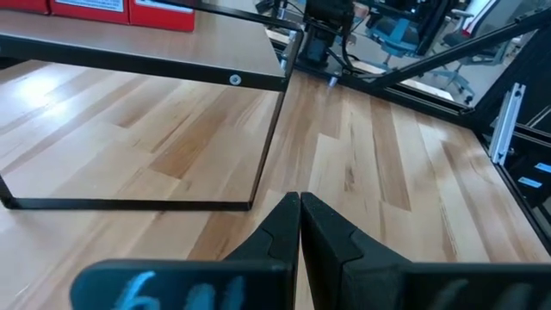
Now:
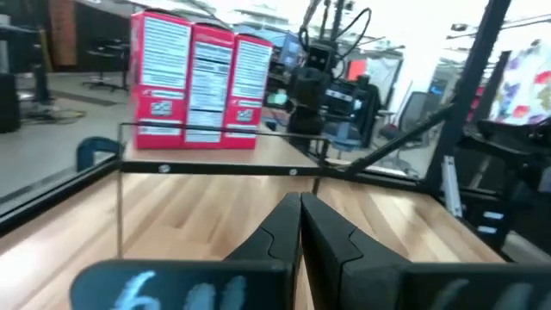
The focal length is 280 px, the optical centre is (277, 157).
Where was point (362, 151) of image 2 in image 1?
[415, 58]
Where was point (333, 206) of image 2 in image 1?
[338, 125]
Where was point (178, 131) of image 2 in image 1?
out of view
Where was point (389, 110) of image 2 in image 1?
[468, 11]
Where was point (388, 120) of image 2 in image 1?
[461, 25]
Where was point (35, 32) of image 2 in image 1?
out of view
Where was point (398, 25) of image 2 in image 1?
out of view
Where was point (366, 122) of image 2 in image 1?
[431, 23]
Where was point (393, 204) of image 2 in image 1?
[417, 135]
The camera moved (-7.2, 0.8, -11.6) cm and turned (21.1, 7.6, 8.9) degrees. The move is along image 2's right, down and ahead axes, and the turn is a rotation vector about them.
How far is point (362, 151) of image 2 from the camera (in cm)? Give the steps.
Match in image 1: (415, 58)
Lens distortion: small
Without the rotation = (415, 58) rotated by (-21.1, -7.6, -8.9) degrees = (357, 152)
Disparity in x = 357 - 362 = -5 px, too small to triangulate
Depth ≈ 313.0 cm
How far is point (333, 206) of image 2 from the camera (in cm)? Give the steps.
Match in image 1: (338, 125)
Lens distortion: small
Without the rotation = (338, 125) rotated by (-21.1, -7.6, -8.9) degrees = (303, 223)
Disparity in x = 303 - 333 = -30 px
Pixels from centre = 303 - 277 = 26 px
Depth = (focal length × move right - pixels from centre × move ahead) / disparity = (280 × (-7.2) - 26 × (-11.6)) / (-30) = (-2016 - (-301.6)) / (-30) = -1714.4 / (-30) = 57.1 cm
